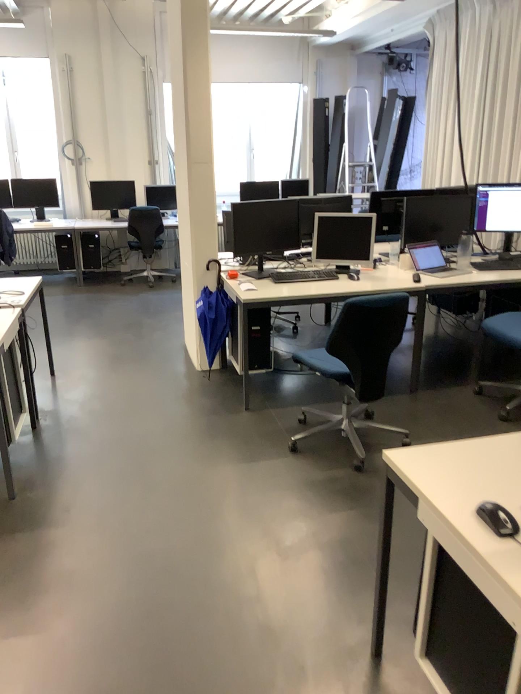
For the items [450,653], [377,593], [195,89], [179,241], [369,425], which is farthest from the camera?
[179,241]

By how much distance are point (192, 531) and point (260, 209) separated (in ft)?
7.55

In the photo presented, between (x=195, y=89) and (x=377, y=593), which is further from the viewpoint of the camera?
(x=195, y=89)

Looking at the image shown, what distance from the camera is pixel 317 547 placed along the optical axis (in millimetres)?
2354

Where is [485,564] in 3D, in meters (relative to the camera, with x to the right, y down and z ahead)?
(0.47, 0.47, 1.21)

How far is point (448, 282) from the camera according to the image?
147 inches

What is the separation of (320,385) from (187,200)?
1.55 m

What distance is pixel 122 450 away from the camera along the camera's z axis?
3154 mm

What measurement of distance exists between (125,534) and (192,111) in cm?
266

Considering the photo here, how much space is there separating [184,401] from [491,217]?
107 inches

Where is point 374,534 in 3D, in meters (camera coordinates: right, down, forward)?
(0.49, 0.83, 2.44)

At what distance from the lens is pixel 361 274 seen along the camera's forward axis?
396 cm

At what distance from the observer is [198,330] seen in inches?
165

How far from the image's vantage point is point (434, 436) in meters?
3.24

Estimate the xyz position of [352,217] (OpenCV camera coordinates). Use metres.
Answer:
(0.65, -0.85, 4.02)

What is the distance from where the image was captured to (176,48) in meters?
3.68

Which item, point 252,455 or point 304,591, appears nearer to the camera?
point 304,591

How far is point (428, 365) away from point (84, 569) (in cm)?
289

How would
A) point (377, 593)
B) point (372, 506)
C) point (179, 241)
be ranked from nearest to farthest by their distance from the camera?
point (377, 593), point (372, 506), point (179, 241)

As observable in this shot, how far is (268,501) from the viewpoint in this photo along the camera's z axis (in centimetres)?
268

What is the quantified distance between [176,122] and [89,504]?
8.15 feet

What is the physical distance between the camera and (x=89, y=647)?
1884 millimetres

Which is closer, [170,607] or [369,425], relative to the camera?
[170,607]
